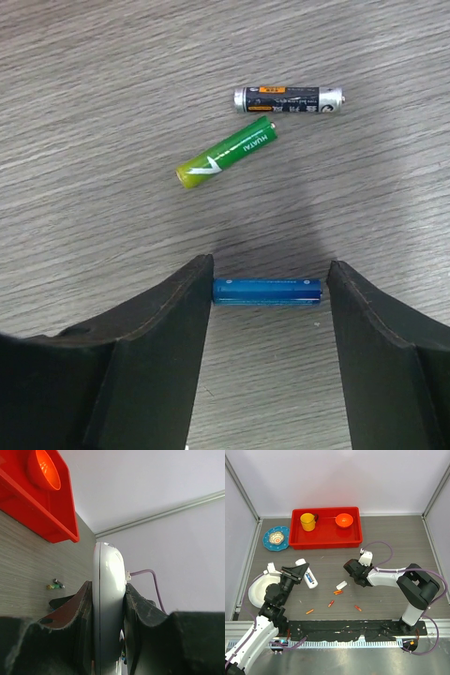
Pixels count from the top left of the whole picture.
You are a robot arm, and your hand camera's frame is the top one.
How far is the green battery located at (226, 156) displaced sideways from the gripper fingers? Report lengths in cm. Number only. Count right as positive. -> -1.7
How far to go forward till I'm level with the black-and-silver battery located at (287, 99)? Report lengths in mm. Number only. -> 46
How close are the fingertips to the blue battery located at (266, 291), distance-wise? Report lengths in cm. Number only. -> 1.0
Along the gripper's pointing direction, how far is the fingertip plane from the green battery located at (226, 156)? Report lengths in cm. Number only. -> 3.1
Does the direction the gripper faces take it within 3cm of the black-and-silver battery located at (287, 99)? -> no
